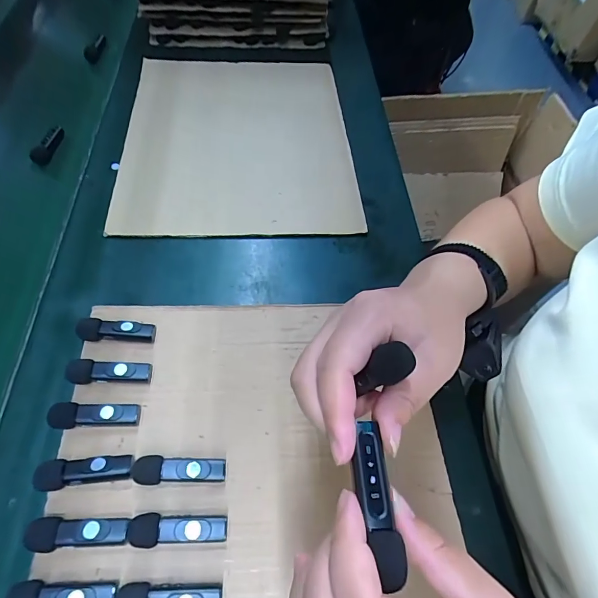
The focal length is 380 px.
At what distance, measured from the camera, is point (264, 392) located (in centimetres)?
31.8

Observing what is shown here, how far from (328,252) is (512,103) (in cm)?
55.5

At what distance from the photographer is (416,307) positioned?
0.210 meters

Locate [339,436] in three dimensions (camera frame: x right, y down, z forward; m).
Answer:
(0.018, 0.063, 0.177)

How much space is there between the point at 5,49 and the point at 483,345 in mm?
984

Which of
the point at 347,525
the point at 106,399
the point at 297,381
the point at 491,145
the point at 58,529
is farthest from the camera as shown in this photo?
the point at 491,145

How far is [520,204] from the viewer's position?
14.17 inches

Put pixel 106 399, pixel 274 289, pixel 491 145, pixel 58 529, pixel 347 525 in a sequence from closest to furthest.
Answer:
pixel 347 525, pixel 58 529, pixel 106 399, pixel 274 289, pixel 491 145

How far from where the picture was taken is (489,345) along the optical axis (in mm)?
290

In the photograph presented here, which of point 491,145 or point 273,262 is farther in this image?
point 491,145

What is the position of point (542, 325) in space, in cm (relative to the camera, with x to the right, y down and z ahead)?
(16.2, 1.7, 26.4)

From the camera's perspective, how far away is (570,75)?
5.238ft

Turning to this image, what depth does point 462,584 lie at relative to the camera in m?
0.155

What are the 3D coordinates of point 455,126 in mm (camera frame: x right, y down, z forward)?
(298, -332, 740)

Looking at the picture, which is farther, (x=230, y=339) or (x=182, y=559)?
(x=230, y=339)

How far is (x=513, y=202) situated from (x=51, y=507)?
1.494 ft

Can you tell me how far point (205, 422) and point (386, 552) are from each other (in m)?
0.179

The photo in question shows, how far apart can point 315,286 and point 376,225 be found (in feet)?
0.357

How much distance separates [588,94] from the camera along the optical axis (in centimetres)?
167.5

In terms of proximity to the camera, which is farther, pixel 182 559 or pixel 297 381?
pixel 182 559

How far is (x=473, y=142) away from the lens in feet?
2.475

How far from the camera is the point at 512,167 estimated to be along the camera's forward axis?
2.651 feet

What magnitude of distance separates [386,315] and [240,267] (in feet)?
0.777
